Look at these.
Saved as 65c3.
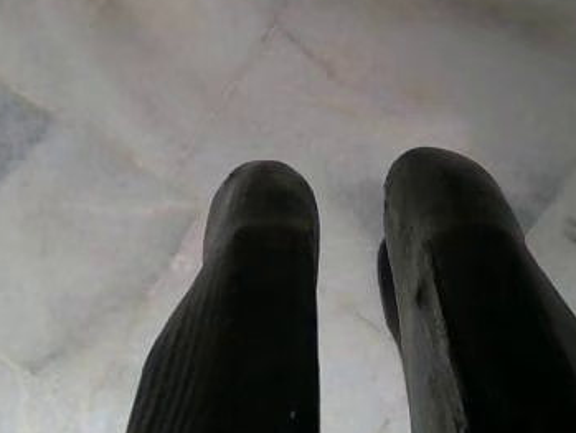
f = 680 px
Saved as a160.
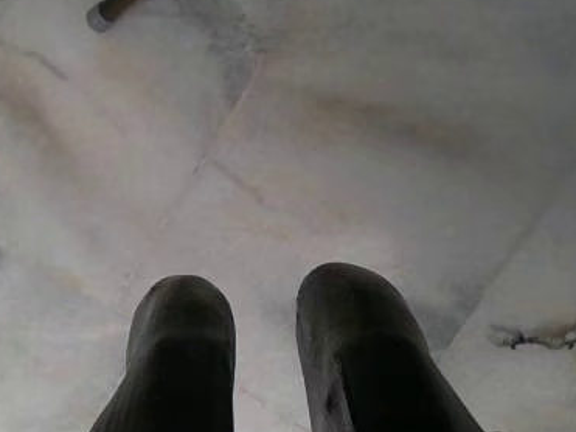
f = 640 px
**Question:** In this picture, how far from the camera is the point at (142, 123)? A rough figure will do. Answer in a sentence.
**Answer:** The point at (142, 123) sits 68 cm from the camera.

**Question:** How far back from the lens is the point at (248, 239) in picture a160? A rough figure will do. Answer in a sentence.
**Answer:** The depth at the point at (248, 239) in picture a160 is 67 cm.

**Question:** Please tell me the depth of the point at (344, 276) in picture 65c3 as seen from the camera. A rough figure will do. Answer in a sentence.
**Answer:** The depth of the point at (344, 276) in picture 65c3 is 68 cm.

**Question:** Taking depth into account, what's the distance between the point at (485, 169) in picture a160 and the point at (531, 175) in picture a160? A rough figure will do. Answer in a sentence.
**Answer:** The distance separating the point at (485, 169) in picture a160 and the point at (531, 175) in picture a160 is roughly 5 cm.

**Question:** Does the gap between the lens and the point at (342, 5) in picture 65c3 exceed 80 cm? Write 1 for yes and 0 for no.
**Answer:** 0

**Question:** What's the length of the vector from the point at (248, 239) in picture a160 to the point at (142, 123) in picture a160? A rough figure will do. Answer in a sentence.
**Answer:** The point at (248, 239) in picture a160 and the point at (142, 123) in picture a160 are 17 cm apart.

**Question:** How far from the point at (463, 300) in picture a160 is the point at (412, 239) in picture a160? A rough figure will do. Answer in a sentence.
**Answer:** The estimated distance from the point at (463, 300) in picture a160 to the point at (412, 239) in picture a160 is 8 cm.

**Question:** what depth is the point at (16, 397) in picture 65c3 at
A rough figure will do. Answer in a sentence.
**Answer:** The depth at the point at (16, 397) in picture 65c3 is 73 cm.

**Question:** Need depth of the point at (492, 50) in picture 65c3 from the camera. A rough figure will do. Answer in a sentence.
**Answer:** The distance from the camera to the point at (492, 50) in picture 65c3 is 64 cm.

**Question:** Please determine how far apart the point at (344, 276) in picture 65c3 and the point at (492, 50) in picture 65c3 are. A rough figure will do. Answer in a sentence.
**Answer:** The actual distance between the point at (344, 276) in picture 65c3 and the point at (492, 50) in picture 65c3 is close to 26 cm.

